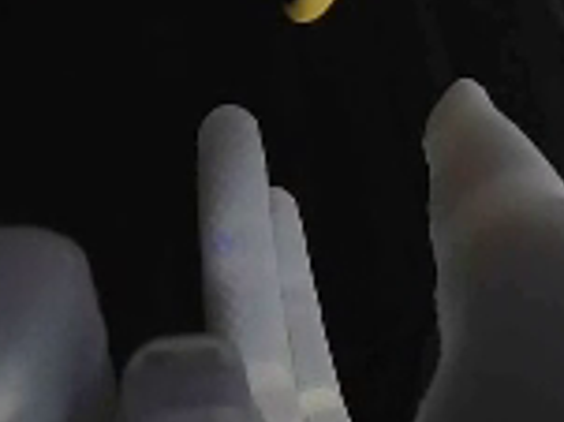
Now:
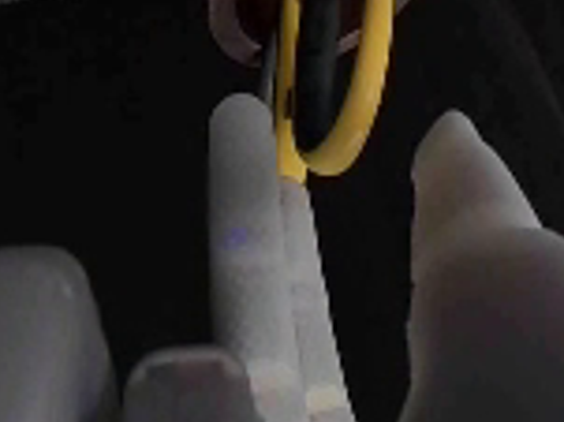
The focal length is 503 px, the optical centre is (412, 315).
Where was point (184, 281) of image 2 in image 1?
[177, 147]
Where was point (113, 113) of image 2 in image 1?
out of view
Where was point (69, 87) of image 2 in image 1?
out of view
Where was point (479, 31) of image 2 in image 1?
out of view
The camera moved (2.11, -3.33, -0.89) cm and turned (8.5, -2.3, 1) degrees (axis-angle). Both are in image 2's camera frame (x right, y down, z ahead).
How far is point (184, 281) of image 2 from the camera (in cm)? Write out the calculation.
In image 1: (177, 147)
Lens distortion: too large to triangulate
Depth by eye ≈ 51.3 cm
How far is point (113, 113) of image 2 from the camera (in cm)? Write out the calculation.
In image 1: out of view, so can't triangulate
Depth by eye ≈ 49.9 cm
